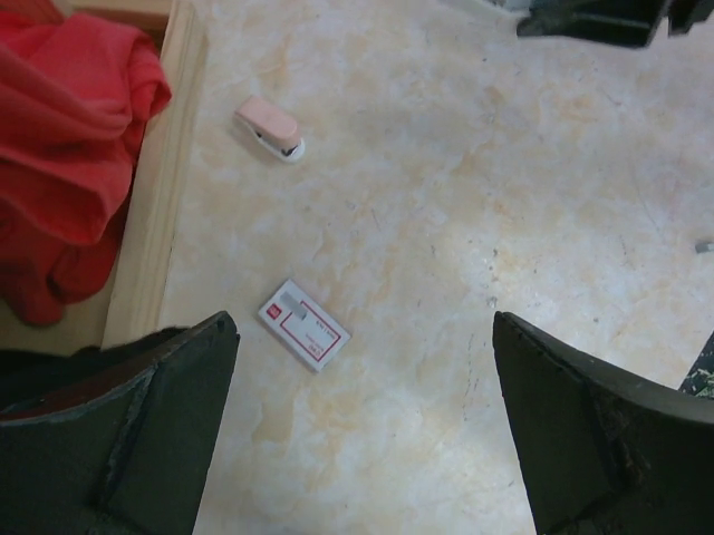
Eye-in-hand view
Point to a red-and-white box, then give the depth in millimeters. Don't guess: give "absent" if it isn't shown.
column 305, row 326, 342 millimetres
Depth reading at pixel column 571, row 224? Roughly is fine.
383 millimetres
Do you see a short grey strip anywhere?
yes
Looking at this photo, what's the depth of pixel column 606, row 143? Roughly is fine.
402 millimetres
